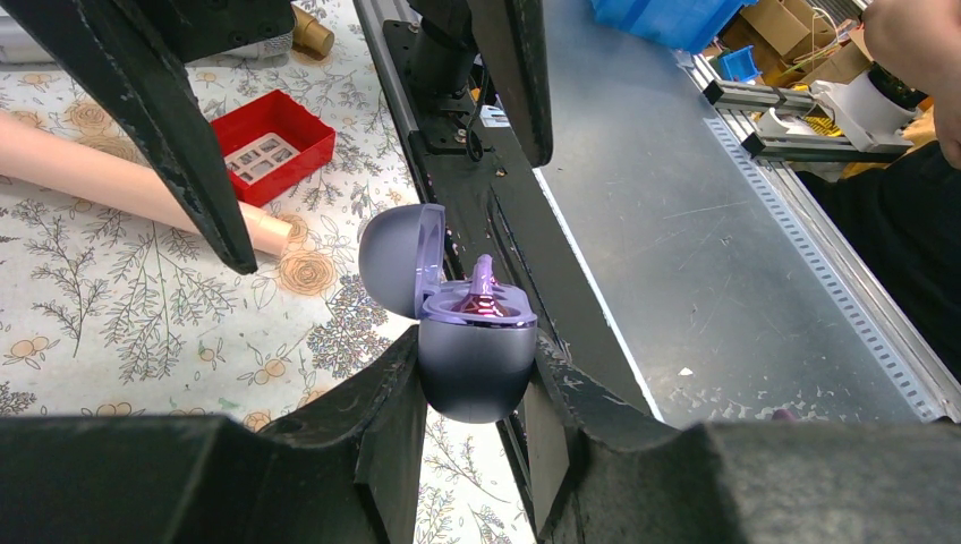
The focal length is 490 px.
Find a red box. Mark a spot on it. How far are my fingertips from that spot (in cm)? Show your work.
Where the fingertips would meet: pixel (475, 338), depth ≈ 14.9 cm
Red box: pixel (274, 141), depth ≈ 41.5 cm
Ahead = object depth - fingertip depth = 41.5 - 14.9 = 26.6 cm
Right of the fingertips ≈ -17.6 cm
Down from the fingertips ≈ -13.5 cm
Total distance = sqrt(ahead^2 + right^2 + down^2) = sqrt(26.6^2 + (-17.6)^2 + (-13.5)^2) = 34.6 cm
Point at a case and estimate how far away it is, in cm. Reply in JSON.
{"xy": [475, 359], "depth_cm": 10.2}
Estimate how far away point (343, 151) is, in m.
0.440
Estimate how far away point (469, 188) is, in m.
0.465
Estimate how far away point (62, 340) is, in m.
0.285
